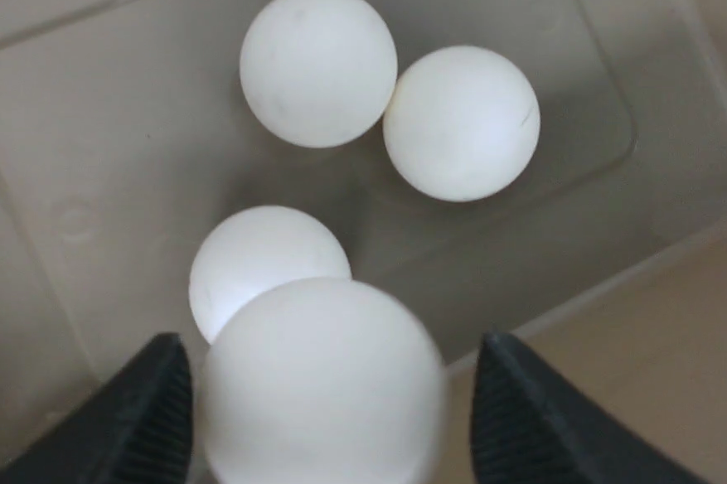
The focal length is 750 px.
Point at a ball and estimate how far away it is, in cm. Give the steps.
Location: (462, 122)
Edge pixels: (433, 196), (493, 52)
Size in pixels = √((493 − 433)² + (196 − 52)²) = 156 px
Physical size ≈ 4.0 cm
Distance from the camera = focal length × physical size ÷ size in pixels = 750 × 4.0 ÷ 156 = 19.2 cm
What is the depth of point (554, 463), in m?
0.084
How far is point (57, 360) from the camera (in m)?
0.195
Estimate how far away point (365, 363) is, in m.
0.100
